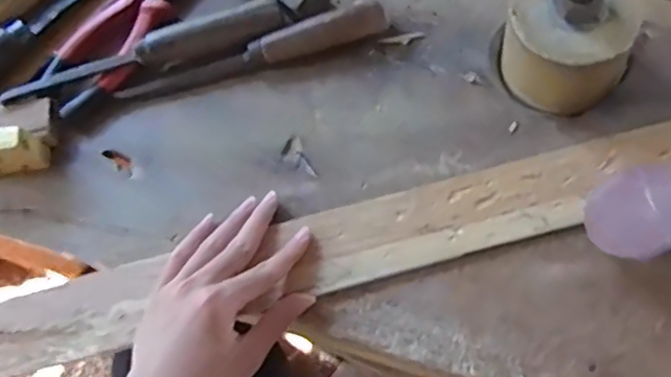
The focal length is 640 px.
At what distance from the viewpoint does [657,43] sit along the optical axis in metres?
0.523

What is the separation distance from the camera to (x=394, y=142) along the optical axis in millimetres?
539

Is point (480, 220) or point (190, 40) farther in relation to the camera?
point (190, 40)

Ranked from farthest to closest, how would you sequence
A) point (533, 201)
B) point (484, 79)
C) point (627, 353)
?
point (484, 79), point (533, 201), point (627, 353)

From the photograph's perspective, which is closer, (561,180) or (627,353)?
(627,353)

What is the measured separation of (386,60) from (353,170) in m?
0.106

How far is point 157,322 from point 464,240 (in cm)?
23.1

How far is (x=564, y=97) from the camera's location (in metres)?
0.511

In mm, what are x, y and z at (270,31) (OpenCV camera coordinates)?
(-53, -134, 575)

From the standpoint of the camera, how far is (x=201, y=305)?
1.490 ft

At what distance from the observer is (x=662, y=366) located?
426mm

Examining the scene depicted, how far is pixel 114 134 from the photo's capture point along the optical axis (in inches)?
23.21

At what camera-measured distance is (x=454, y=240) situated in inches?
19.27

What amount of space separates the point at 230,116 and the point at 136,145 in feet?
0.274

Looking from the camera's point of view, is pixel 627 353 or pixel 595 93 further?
pixel 595 93

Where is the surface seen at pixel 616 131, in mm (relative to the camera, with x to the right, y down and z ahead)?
(231, -48, 502)

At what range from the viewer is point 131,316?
51.3cm

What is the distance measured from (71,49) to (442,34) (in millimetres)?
328

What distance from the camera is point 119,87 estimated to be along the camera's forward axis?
59.5 centimetres

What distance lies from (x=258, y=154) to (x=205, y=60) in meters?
0.101

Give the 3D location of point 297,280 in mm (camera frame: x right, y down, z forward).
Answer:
(-27, 70, 498)

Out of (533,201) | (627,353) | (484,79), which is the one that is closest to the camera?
(627,353)

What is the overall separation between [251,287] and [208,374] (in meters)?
0.065
